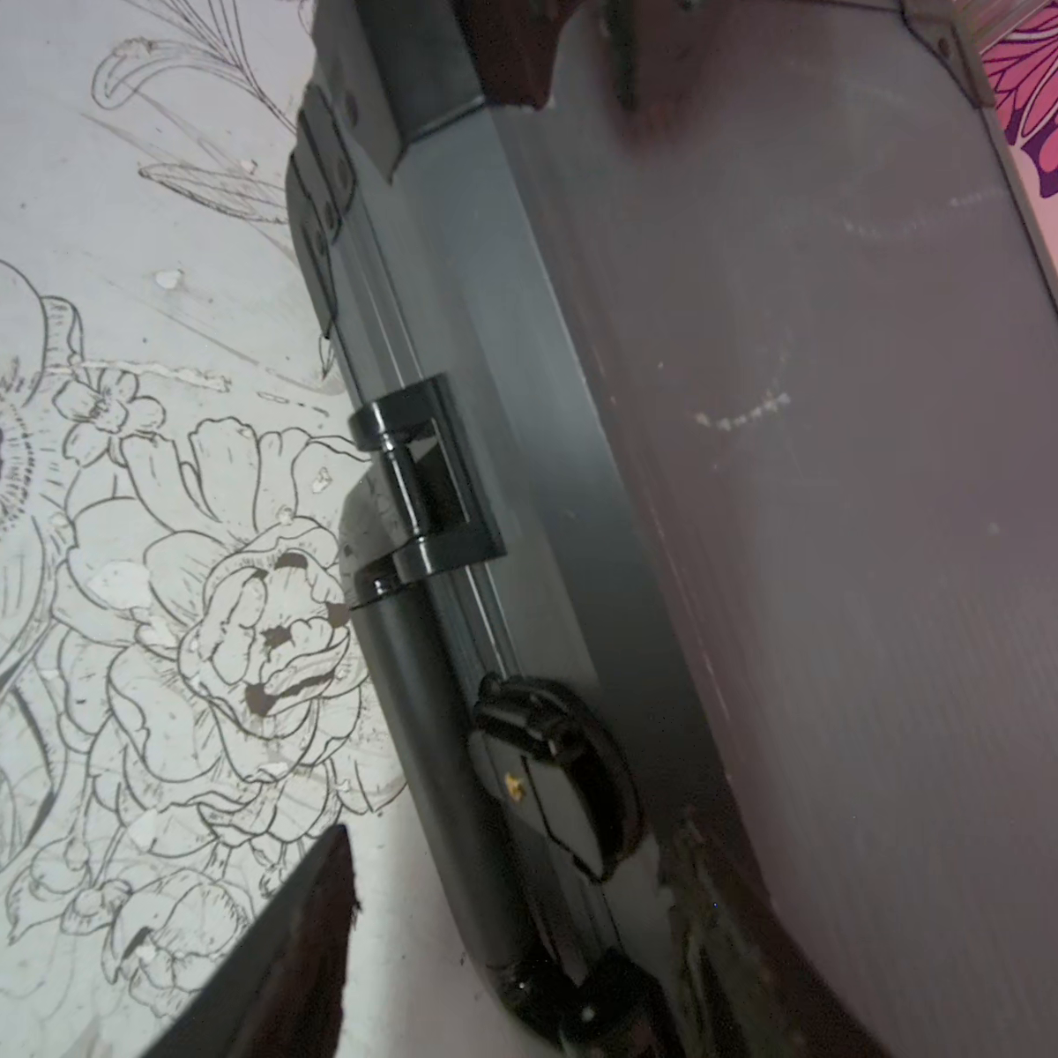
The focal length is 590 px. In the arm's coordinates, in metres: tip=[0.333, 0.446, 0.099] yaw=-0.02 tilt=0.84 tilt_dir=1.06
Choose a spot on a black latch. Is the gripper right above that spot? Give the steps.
Black latch: at (543, 755)
Where the gripper would land: (398, 794)
Gap right in the picture ≈ 0.009 m
Gap up in the picture ≈ 0.013 m
Picture right, in the arm's axes = (cos(yaw), sin(yaw)) = (cos(-0.02), sin(-0.02)) = (1.000, -0.020)
Picture up, in the arm's axes = (-sin(yaw), cos(yaw)) = (0.020, 1.000)
Move = gap right · picture right + gap up · picture up = 0.009 · (1.000, -0.020) + 0.013 · (0.020, 1.000) = (0.009, 0.013) m
New position = tip + move = (0.333, 0.446) + (0.009, 0.013) = (0.342, 0.459) m
Distance to move = √(0.009² + 0.013²) = 0.016 m
Lined up (within 0.02 m)? 0.016 < 0.02, so yes
